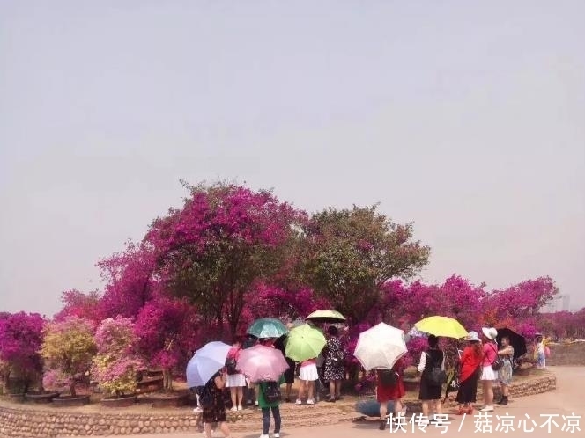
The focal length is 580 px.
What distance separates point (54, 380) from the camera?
15.6 meters

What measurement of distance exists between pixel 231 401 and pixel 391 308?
5.27m

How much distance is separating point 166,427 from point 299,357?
319cm

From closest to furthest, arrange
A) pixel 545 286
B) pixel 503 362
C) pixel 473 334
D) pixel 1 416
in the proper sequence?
pixel 473 334, pixel 503 362, pixel 1 416, pixel 545 286

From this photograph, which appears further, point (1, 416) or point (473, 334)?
point (1, 416)

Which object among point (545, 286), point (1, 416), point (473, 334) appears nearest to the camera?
point (473, 334)

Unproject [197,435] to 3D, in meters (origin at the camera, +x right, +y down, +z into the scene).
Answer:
(-1.85, 4.24, 11.32)

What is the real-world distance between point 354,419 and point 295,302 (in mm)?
4766

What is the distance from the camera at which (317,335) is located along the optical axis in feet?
39.6

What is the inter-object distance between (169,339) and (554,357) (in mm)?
23896

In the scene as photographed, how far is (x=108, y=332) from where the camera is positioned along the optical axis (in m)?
14.4

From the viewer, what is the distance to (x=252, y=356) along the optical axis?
931 centimetres

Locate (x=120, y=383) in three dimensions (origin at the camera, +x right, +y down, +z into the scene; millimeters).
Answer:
(-4168, 3999, 14029)

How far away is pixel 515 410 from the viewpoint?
12149 mm

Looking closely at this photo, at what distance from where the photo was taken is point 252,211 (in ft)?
47.0

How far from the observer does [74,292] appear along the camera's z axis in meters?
26.1

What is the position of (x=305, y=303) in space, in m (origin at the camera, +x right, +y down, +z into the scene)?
(0.35, 2.31, 15.72)

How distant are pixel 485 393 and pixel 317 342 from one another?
349cm

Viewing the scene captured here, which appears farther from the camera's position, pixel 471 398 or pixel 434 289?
pixel 434 289

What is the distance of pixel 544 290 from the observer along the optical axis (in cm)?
2203

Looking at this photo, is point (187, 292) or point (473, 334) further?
point (187, 292)

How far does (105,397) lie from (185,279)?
3.80m

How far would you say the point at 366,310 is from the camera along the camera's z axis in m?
15.1
